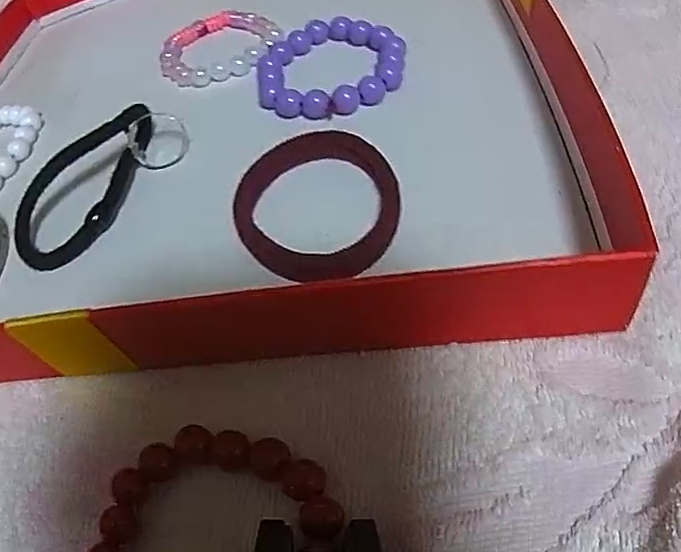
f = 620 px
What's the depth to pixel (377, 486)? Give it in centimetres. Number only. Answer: 12.5
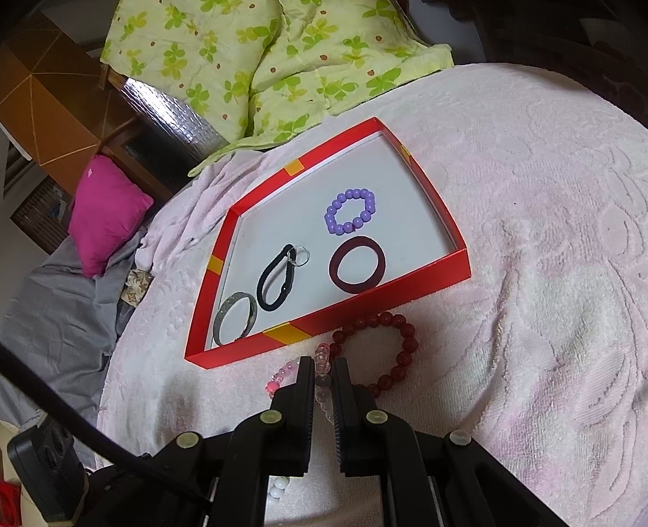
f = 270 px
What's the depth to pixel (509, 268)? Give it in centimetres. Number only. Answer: 14.7
